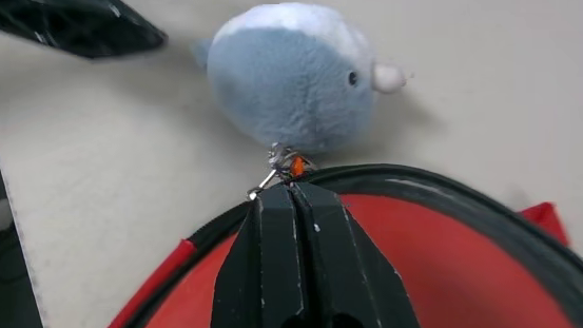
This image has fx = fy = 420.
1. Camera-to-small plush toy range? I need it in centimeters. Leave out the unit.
17.1
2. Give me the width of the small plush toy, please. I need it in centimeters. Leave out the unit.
7.6
